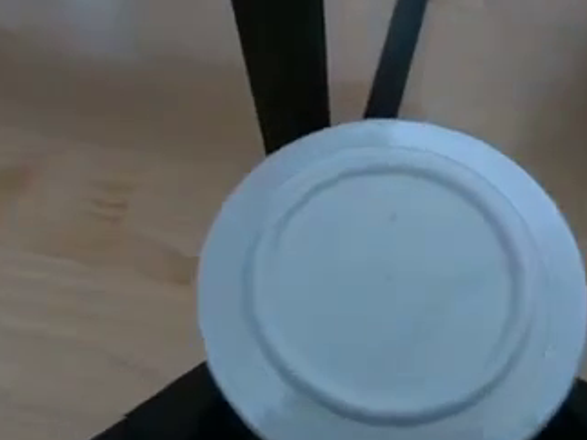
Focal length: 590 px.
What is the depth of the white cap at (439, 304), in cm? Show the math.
Real size ≈ 4.8 cm
Edges: (198, 304), (586, 304)
Apparent size = 586 − 198 = 388 px
Depth = focal length × real size ÷ apparent size = 590 × 4.8 ÷ 388 = 7.3 cm
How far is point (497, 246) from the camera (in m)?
0.070
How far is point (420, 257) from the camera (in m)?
0.070
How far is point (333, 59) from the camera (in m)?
0.219
